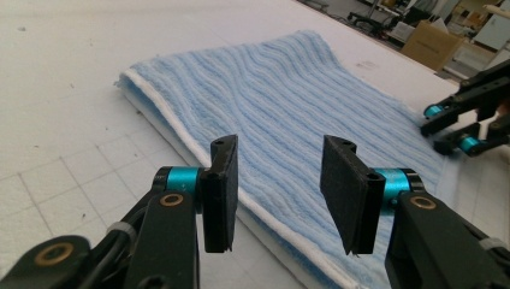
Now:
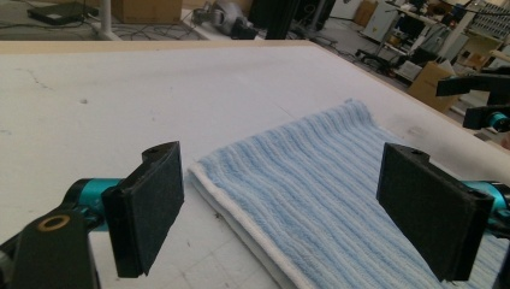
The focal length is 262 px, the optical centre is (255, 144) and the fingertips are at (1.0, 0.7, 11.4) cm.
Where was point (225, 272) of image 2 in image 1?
[136, 147]
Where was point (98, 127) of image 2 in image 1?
[34, 48]
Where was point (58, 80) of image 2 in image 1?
out of view
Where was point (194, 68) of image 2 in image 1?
[142, 8]
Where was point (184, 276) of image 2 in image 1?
[98, 148]
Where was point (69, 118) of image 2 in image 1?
[4, 41]
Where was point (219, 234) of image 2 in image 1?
[136, 124]
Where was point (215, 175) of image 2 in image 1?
[146, 71]
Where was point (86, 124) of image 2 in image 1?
[22, 46]
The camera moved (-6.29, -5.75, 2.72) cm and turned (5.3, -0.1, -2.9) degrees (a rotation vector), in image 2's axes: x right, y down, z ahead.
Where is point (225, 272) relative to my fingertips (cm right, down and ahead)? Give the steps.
Same point in image 1: (136, 147)
Lens distortion: small
Corrected for the turn = (136, 147) rotated by (-5.3, 0.1, 2.9) degrees = (135, 165)
Shift in y = 165 - 272 = -107 px
Pixels from centre = 165 - 144 = 21 px
Depth = (focal length * move down - pixels from centre * move ahead) / shift = (262 * (-5.75) - 21 * 2.72) / (-107) = (-1506.5 - 57.12) / (-107) = -1563.62 / (-107) = 14.6 cm
Right of the camera = (x - centre x) * depth / focal length = (225 - 255) * 14.6 / 262 = -1.7 cm
Down from the camera = (y - centre y) * depth / focal length = (272 - 144) * 14.6 / 262 = 7.1 cm
Offset = (right, down, depth) - fingertips = (-1.7, 7.1, 14.6) - (1.0, 0.7, 11.4) = (-2.7, 6.4, 3.2) cm
Would the fingertips close on that exact spot? no
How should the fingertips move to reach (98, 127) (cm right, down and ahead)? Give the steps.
Same point in image 1: (34, 48)
Lens distortion: small
Corrected for the turn = (34, 48) rotated by (-5.3, 0.1, 2.9) degrees = (46, 64)
Shift in y = 64 - 127 = -63 px
Pixels from centre = 64 - 144 = -80 px
Depth = (focal length * move down - pixels from centre * move ahead) / shift = (262 * (-5.75) - (-80) * 2.72) / (-63) = (-1506.5 - (-217.6)) / (-63) = -1288.9 / (-63) = 20.5 cm
Right of the camera = (x - centre x) * depth / focal length = (98 - 255) * 20.5 / 262 = -12.3 cm
Down from the camera = (y - centre y) * depth / focal length = (127 - 144) * 20.5 / 262 = -1.3 cm
Offset = (right, down, depth) - fingertips = (-12.3, -1.3, 20.5) - (1.0, 0.7, 11.4) = (-13.3, -2.0, 9.1) cm
Would the fingertips close on that exact spot? no
